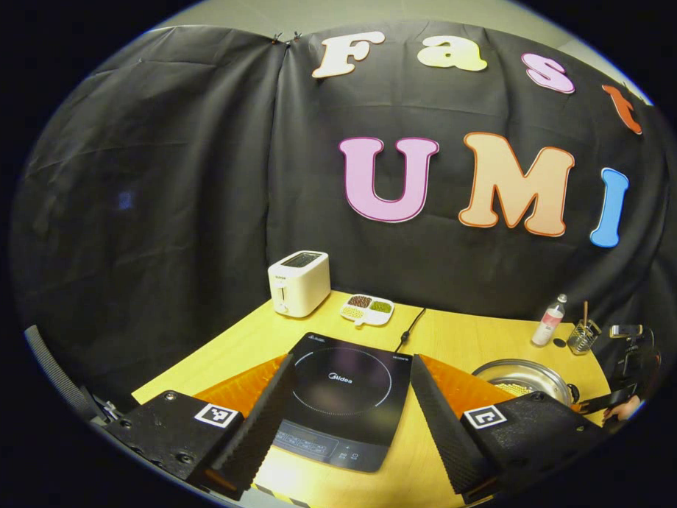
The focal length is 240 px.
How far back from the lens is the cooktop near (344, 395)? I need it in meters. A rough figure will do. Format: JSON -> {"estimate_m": 0.34}
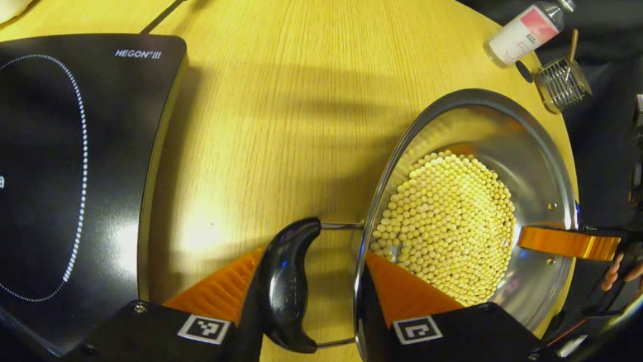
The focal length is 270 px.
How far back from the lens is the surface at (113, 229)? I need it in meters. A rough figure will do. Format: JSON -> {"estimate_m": 0.10}
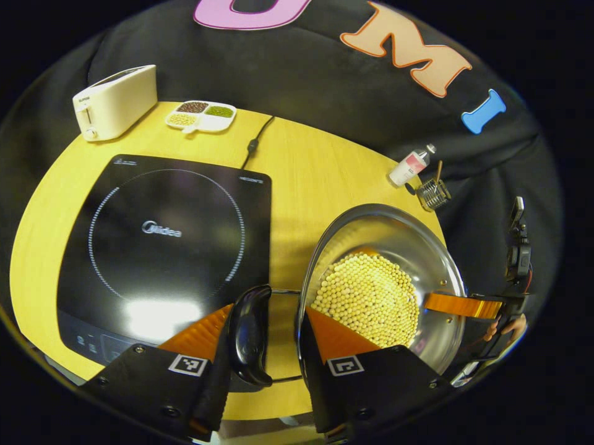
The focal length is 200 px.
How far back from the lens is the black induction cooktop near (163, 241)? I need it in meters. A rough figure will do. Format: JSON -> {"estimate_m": 0.18}
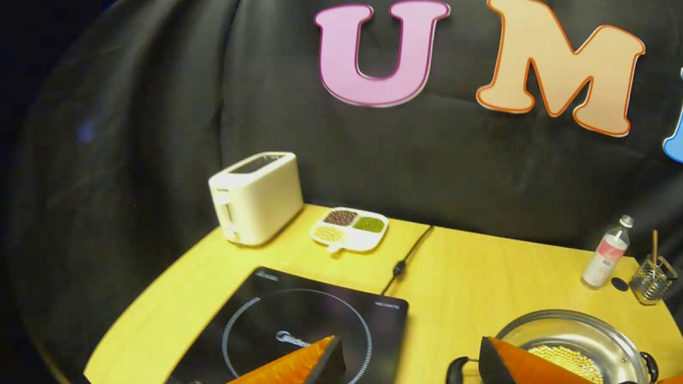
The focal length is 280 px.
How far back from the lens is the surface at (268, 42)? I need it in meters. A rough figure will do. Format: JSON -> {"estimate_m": 0.60}
